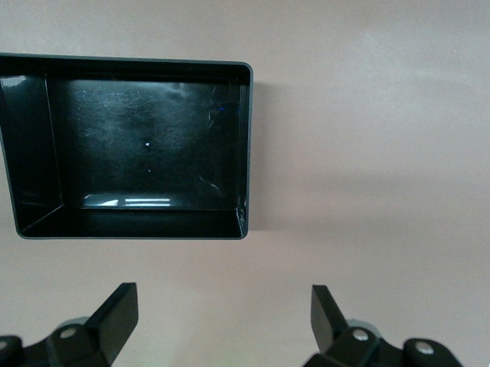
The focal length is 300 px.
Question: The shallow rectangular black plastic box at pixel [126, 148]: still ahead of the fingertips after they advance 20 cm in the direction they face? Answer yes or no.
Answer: Yes

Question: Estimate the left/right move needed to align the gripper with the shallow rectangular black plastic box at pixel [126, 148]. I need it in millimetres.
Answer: I'd say 185 mm left.

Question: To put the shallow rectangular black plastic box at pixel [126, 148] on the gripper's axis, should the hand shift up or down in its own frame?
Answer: The gripper should go up.

